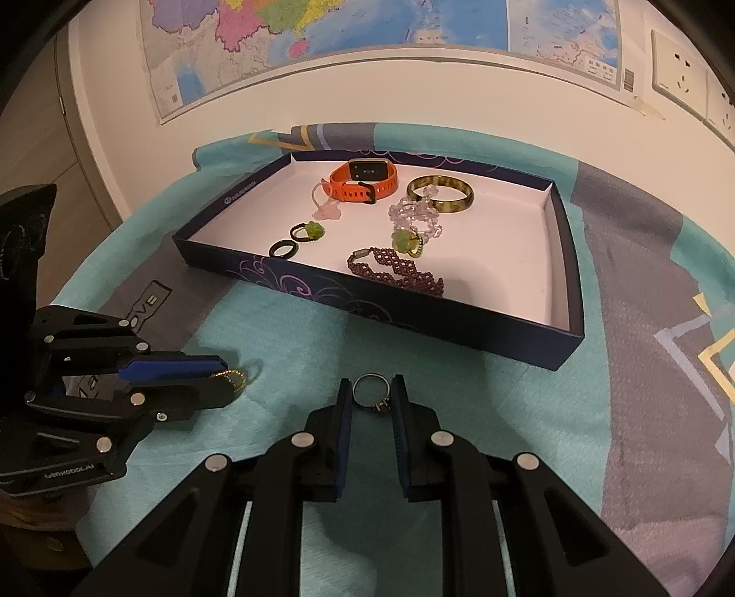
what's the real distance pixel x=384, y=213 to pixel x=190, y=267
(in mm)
About 179 mm
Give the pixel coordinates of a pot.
Not in view
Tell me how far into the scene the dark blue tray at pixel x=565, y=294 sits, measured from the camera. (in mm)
About 135 mm
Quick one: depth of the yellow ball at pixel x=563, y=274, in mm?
Yellow ball not visible
